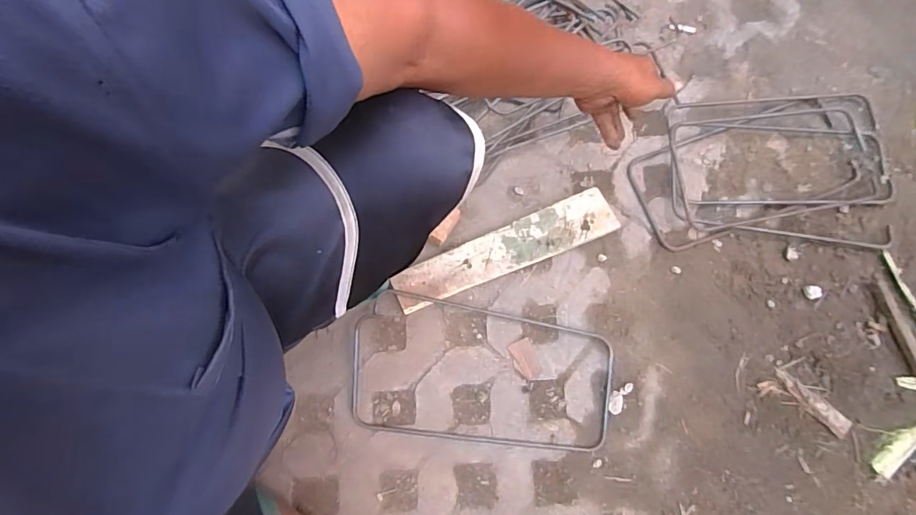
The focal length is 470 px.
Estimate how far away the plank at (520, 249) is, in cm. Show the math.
Edges: (393, 288), (605, 199)
Actual size ≈ 34.9 cm
Size in pixels = √((605 − 393)² + (288 − 199)²) = 230 px
Distance = focal length × actual size / size in pixels = 470 × 34.9 / 230 = 71.3 cm
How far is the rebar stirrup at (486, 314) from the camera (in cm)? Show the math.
Edges: (351, 352), (612, 387)
Actual size ≈ 37.4 cm
Size in pixels = √((612 − 351)² + (387 − 352)²) = 263 px
Distance = focal length × actual size / size in pixels = 470 × 37.4 / 263 = 66.8 cm
